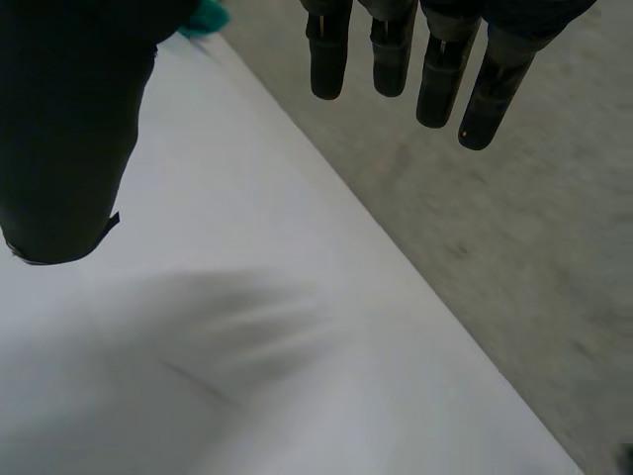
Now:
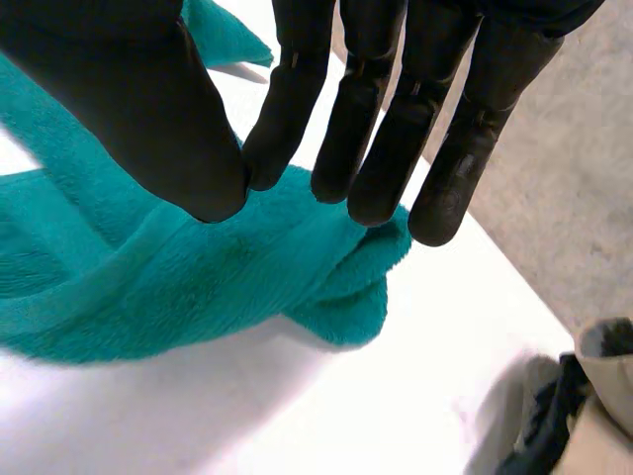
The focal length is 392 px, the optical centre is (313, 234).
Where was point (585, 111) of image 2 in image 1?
[555, 207]
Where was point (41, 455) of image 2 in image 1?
out of view
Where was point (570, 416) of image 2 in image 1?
out of view
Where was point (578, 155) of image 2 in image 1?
[552, 250]
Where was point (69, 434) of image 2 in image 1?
out of view
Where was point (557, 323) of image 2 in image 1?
[546, 431]
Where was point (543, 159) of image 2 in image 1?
[518, 252]
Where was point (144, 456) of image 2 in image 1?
out of view
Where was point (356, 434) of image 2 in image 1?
out of view
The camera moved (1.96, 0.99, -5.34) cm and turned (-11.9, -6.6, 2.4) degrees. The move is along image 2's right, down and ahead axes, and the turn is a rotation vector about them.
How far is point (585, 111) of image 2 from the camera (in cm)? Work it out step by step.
Match in image 1: (555, 207)
Lens distortion: small
Without the rotation = (555, 207) rotated by (11.9, 6.6, -2.4) degrees = (631, 104)
Disparity in x = 631 - 585 = 46 px
Pixels from centre = 631 - 313 = 318 px
Depth = (focal length · move right - pixels from centre · move ahead) / disparity = (392 · 1.96 - 318 · (-5.34)) / 46 = (768.32 - (-1698.12)) / 46 = 2466.44 / 46 = 53.6 cm
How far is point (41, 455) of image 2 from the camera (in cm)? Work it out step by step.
Match in image 1: out of view, so can't triangulate
Estimated depth ≈ 14.7 cm
